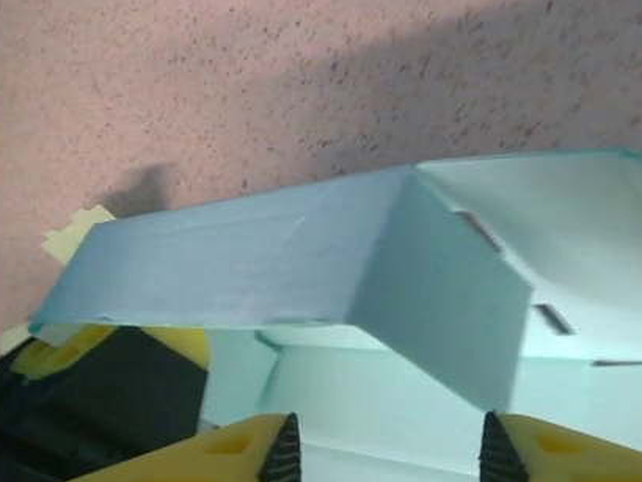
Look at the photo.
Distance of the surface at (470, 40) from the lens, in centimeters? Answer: 25.3 centimeters.
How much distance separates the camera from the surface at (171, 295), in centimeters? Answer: 16.4 centimeters.
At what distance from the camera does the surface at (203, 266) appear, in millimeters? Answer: 161 millimeters.
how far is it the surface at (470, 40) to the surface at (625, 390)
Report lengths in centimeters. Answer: 15.3 centimeters.
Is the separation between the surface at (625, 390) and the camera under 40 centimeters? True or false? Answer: True.
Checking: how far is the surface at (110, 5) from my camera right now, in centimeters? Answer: 46.3 centimeters.
